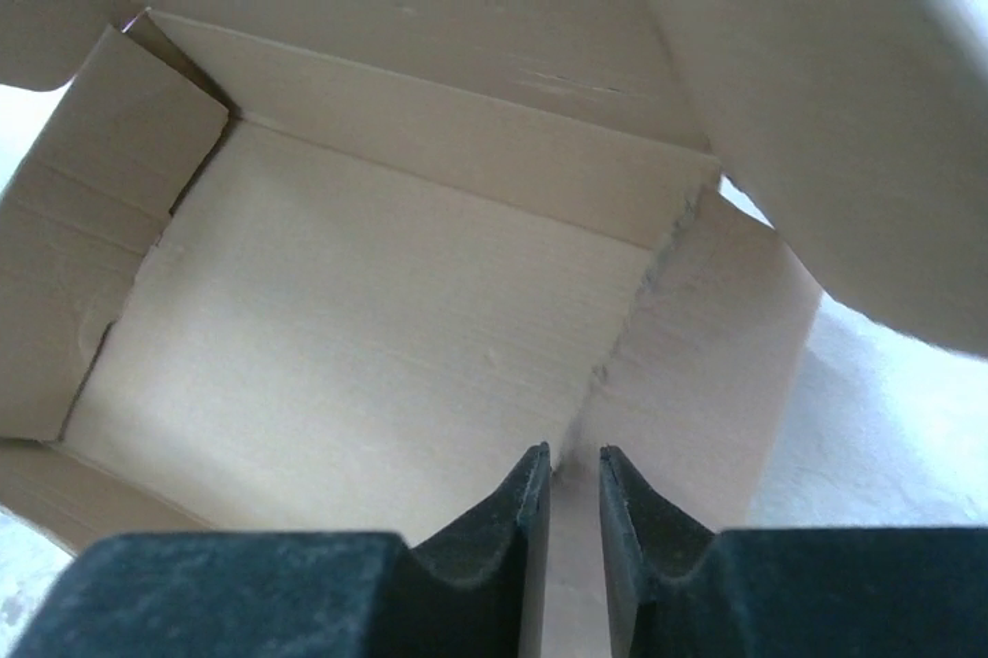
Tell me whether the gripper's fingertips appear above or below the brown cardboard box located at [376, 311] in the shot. In the shot, the gripper's fingertips are below the brown cardboard box located at [376, 311].
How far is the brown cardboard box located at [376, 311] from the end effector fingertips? About 157 mm straight-line.
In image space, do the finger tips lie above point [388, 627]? Yes.
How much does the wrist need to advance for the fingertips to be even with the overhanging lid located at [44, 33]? Still 160 mm.
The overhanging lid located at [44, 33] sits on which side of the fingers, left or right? Pretty sure it's left.
